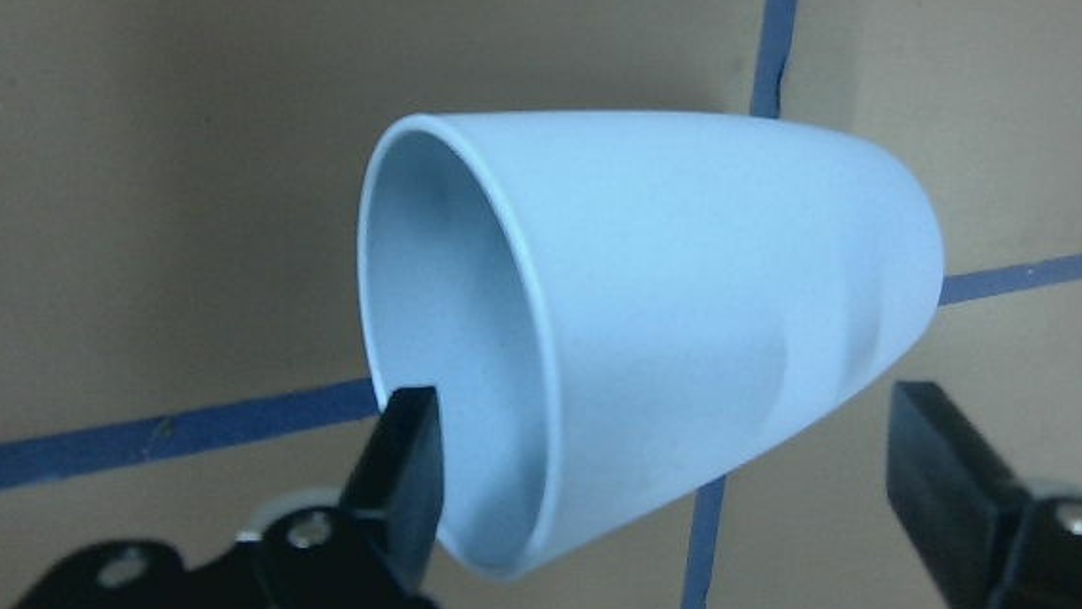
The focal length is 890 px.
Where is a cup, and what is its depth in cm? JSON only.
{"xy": [634, 296], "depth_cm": 13.2}
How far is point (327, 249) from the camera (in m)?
0.19
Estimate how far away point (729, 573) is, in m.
0.28
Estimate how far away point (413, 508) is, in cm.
12.9
